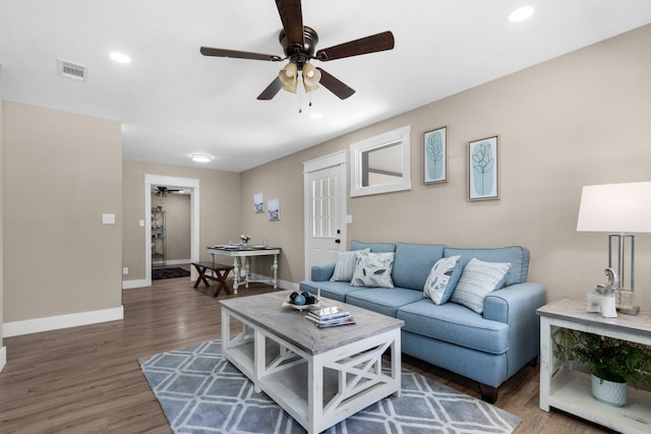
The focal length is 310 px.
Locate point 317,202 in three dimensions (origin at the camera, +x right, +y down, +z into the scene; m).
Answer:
(-0.12, -0.22, 4.86)

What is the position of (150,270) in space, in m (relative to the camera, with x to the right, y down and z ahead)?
(-3.38, 1.04, 5.94)

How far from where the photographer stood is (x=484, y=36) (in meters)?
2.15

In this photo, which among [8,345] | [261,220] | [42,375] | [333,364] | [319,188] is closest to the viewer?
[333,364]

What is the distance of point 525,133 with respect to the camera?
8.51ft

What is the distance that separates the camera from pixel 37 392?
209cm

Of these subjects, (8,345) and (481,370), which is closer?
(481,370)

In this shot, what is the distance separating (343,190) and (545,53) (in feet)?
8.53

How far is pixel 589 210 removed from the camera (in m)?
1.82

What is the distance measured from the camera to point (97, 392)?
6.86ft

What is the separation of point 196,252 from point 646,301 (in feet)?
22.1

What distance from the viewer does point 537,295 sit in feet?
7.54

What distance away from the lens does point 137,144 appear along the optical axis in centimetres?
483

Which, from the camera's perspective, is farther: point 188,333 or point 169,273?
point 169,273

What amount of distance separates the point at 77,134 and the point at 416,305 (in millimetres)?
4081

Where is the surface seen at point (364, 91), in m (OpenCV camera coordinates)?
(0.38, -1.23, 3.02)

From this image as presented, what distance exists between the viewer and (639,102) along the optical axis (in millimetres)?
2074

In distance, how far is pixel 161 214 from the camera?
31.2 feet

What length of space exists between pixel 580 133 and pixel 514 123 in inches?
19.1

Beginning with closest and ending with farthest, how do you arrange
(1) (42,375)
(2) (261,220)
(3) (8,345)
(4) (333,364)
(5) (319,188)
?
(4) (333,364), (1) (42,375), (3) (8,345), (5) (319,188), (2) (261,220)

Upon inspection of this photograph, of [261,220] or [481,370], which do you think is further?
[261,220]

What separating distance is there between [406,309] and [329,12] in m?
2.12

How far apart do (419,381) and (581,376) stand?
3.52ft
